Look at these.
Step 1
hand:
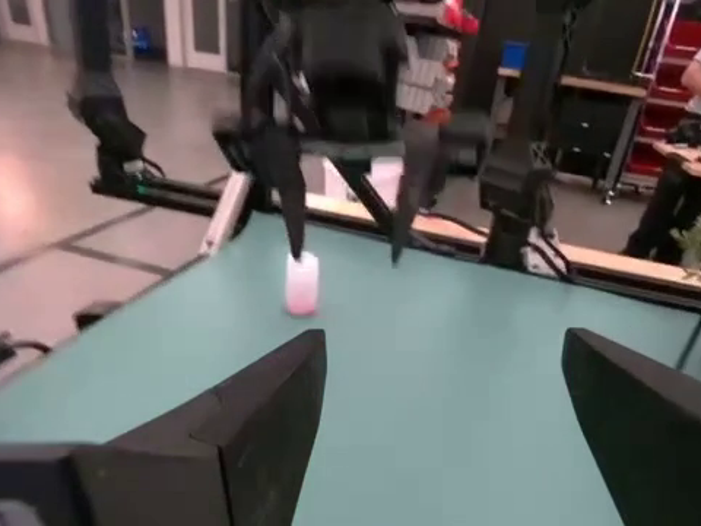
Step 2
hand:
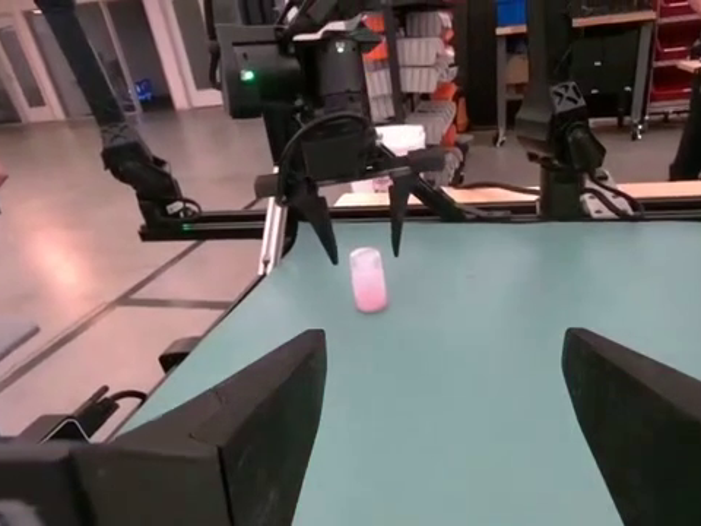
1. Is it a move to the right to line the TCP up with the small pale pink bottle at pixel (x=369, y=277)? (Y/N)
N
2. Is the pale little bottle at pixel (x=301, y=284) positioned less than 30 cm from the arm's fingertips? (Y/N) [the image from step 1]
N
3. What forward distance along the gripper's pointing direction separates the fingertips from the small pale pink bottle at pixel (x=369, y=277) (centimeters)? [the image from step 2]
Around 34.1 cm
